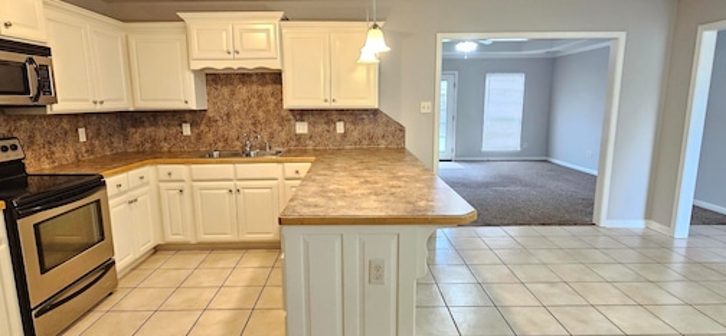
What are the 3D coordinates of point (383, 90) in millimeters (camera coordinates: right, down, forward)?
(201, -763, 3880)

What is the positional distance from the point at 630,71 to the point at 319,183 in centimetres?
349

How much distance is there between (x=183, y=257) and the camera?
3.43 m

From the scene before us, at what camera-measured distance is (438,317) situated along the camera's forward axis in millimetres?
2452

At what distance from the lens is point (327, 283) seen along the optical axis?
1.75 m

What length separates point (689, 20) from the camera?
3.70m

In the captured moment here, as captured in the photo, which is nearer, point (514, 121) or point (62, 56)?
point (62, 56)

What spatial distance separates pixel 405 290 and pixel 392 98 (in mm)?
2472

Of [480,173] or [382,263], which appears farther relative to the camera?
[480,173]

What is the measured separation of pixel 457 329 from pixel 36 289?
7.53 ft

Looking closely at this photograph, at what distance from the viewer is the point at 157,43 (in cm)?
344

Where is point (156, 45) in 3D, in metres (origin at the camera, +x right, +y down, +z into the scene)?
(-1.82, -1.08, 3.44)

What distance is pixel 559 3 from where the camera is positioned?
3797 mm

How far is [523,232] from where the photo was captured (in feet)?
13.3

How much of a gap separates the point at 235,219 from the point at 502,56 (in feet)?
23.4

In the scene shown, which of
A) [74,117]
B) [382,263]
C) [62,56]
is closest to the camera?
[382,263]

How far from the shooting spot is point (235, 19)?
3.35 metres

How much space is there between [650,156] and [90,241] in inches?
195

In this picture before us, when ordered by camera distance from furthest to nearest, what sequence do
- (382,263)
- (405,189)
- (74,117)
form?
(74,117)
(405,189)
(382,263)

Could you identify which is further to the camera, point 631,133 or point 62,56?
point 631,133

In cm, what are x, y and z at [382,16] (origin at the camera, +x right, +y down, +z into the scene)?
(18, -144, 376)

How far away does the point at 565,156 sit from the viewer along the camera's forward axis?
8198mm

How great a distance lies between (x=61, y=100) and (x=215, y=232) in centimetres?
153
